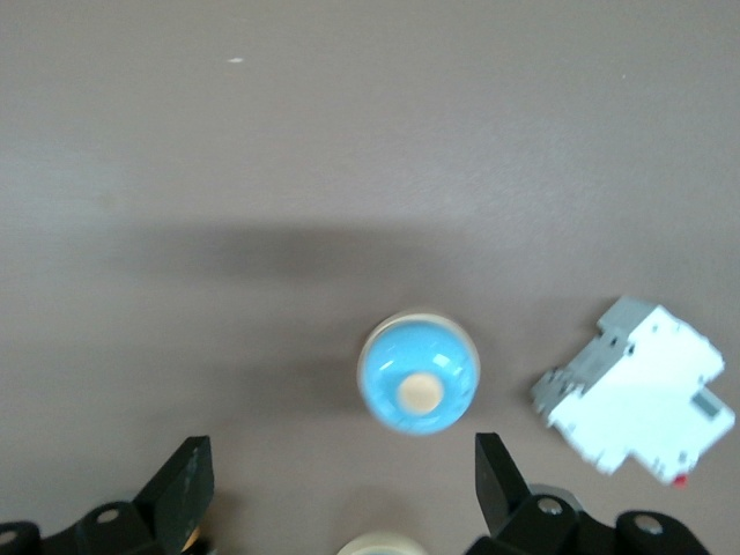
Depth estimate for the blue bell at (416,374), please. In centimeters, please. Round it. 21
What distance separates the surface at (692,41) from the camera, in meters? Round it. 0.22
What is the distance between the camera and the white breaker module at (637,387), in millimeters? 211
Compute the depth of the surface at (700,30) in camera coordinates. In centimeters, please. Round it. 22
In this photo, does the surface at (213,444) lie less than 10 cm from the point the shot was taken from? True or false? False.
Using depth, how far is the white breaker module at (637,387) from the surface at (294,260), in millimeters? 185
